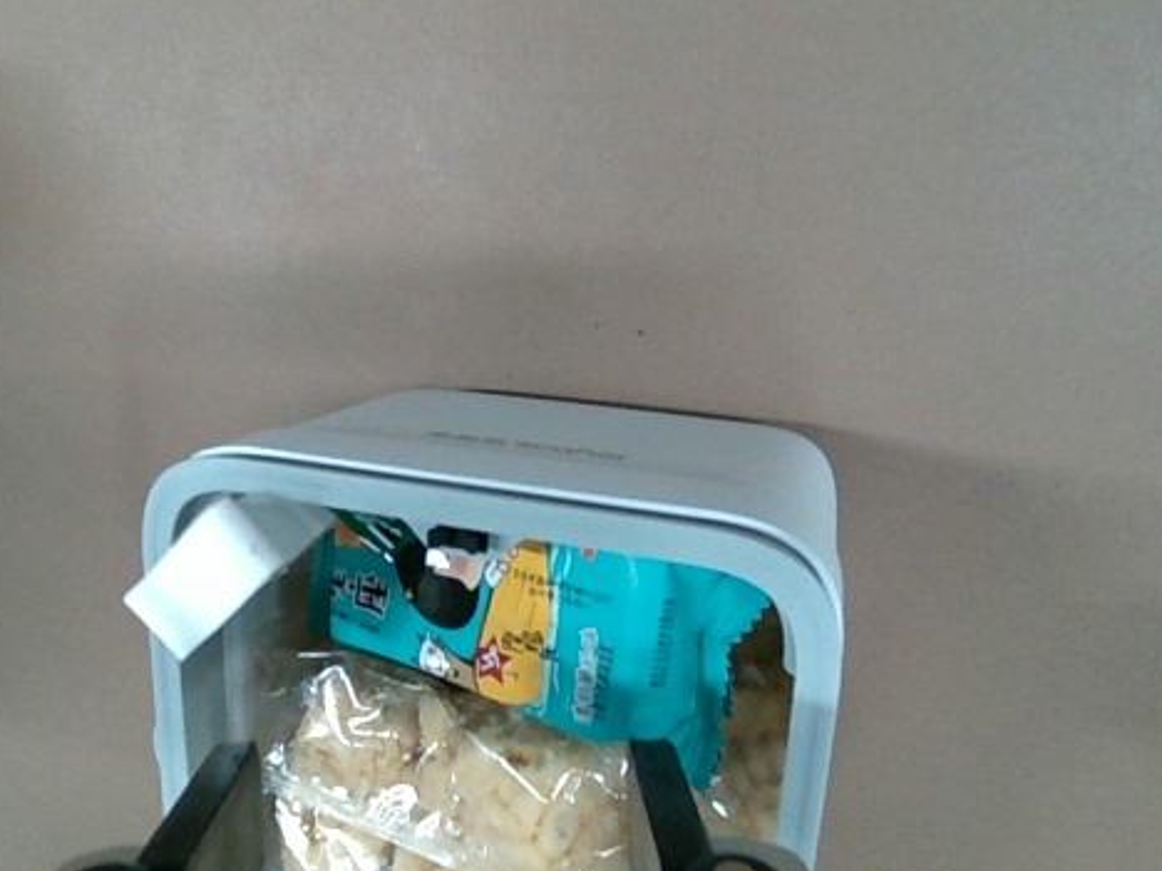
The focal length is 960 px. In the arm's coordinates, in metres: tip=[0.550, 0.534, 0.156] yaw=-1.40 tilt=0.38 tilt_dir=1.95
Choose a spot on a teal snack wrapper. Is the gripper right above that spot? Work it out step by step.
Teal snack wrapper: pixel (602, 641)
Where the gripper would land: (524, 682)
Gap right in the image ≈ 0.017 m
Gap up in the image ≈ 0.011 m
Image right, in the arm's axes = (cos(yaw), sin(yaw)) = (cos(-1.40), sin(-1.40)) = (0.170, -0.985)
Image up, in the arm's axes = (-sin(yaw), cos(yaw)) = (0.985, 0.170)
Move = gap right × image right + gap up × image up = 0.017 × (0.170, -0.985) + 0.011 × (0.985, 0.170) = (0.014, -0.015) m
Goal = tip + move = (0.550, 0.534) + (0.014, -0.015) = (0.564, 0.519) m
Length of the move = √(0.014² + (-0.015)²) = 0.021 m
Lined up (within 0.02 m)? 0.021 ≥ 0.02, so no
